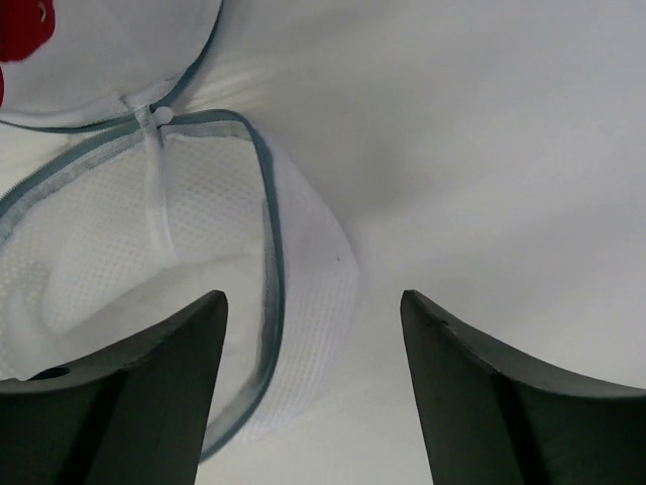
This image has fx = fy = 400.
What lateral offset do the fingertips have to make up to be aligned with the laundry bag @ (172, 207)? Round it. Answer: Roughly 3 inches to the left for the laundry bag @ (172, 207).
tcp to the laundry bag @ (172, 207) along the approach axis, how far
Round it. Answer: About 3 inches, forward only.
